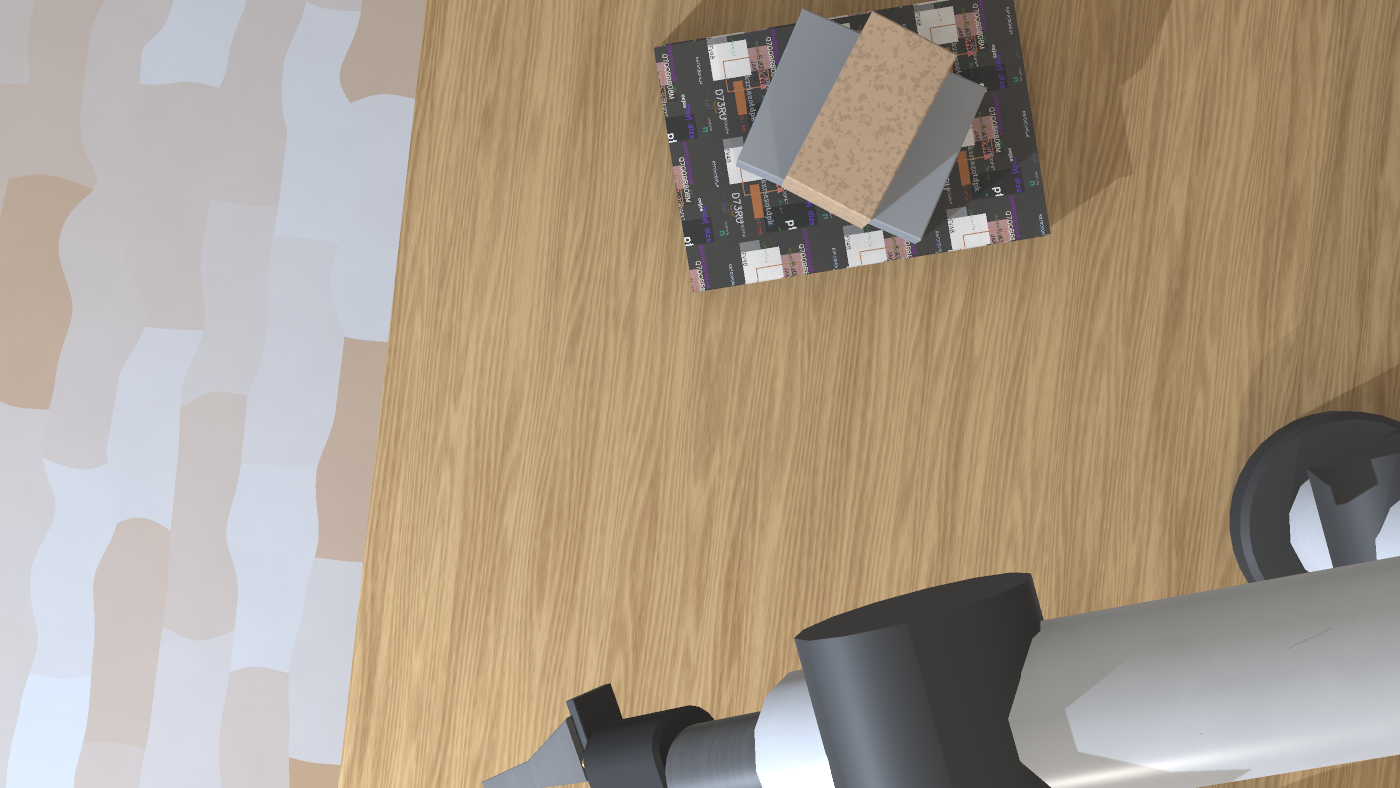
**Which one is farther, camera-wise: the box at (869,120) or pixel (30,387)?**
pixel (30,387)

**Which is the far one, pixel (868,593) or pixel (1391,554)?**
pixel (868,593)

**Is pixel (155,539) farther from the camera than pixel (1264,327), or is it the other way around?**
pixel (155,539)

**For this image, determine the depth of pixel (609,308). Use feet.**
4.5

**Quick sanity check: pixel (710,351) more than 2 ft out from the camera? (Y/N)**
Y

